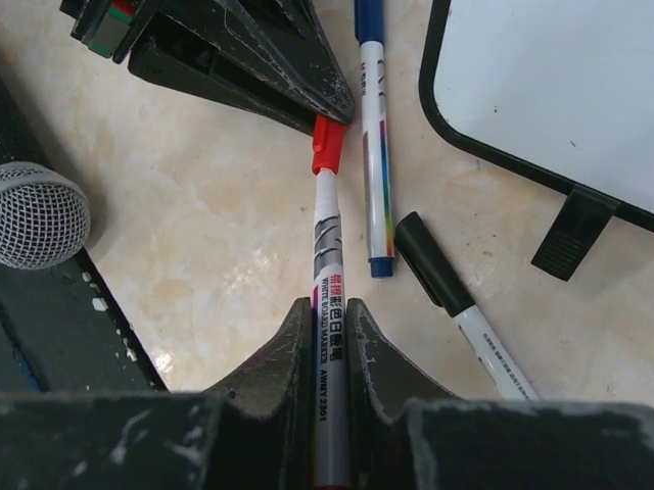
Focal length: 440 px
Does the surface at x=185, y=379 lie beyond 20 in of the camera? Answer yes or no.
No.
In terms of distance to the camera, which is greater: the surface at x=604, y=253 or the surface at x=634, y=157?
surface at x=604, y=253
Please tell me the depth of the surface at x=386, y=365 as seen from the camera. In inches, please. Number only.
3.5
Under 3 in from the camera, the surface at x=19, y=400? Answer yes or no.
Yes.
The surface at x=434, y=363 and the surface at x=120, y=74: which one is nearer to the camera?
surface at x=434, y=363
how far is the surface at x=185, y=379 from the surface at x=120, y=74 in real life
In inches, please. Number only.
6.9
